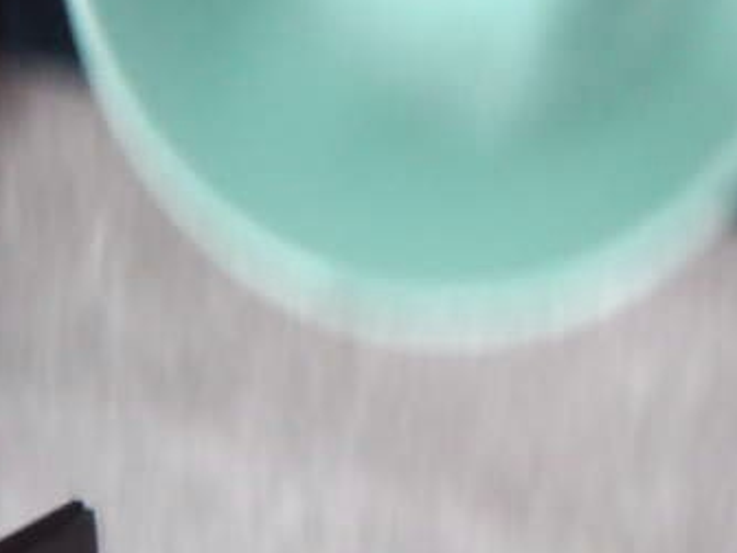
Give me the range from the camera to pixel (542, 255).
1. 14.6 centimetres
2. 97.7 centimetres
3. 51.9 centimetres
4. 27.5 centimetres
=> 1
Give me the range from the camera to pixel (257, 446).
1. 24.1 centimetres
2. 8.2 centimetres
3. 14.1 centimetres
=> 1
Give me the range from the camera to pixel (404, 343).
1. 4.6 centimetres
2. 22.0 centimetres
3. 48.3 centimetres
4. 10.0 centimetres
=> 2
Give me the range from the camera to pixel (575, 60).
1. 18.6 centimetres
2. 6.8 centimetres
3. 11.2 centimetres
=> 1
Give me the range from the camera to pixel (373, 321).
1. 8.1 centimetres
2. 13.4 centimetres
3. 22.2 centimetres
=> 3
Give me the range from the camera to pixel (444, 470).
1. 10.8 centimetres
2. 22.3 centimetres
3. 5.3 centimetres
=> 2
